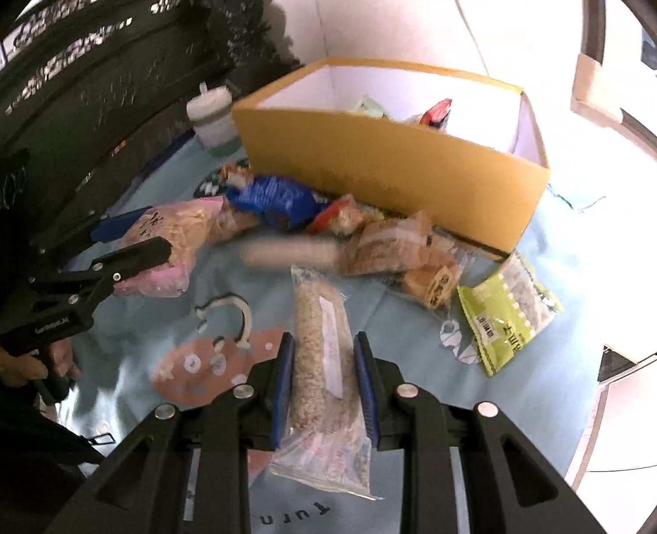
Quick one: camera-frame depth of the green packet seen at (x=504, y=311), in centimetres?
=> About 18.8 centimetres.
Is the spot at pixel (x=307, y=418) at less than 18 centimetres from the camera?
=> yes
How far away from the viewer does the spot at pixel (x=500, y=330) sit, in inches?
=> About 7.2 inches from the camera.
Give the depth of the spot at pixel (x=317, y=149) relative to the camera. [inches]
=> I'd estimate 9.7 inches.
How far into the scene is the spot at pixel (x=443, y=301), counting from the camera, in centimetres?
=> Roughly 20.7 centimetres.
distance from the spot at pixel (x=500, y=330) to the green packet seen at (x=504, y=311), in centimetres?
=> I get 1.7 centimetres.
